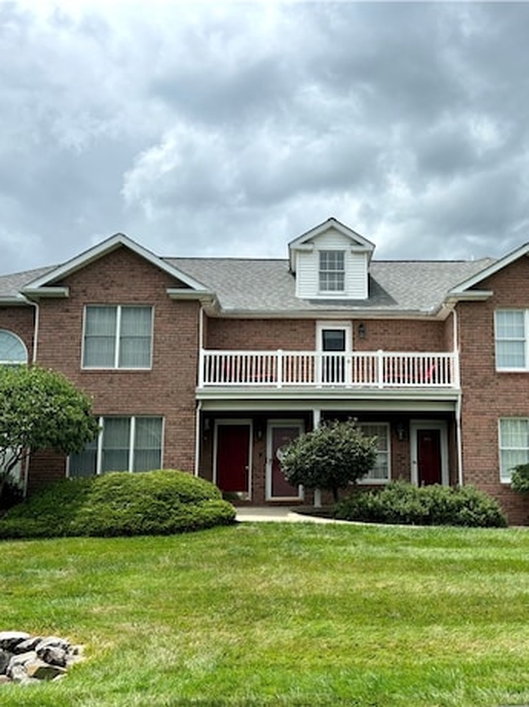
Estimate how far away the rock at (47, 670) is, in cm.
693.8
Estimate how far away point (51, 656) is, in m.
7.34
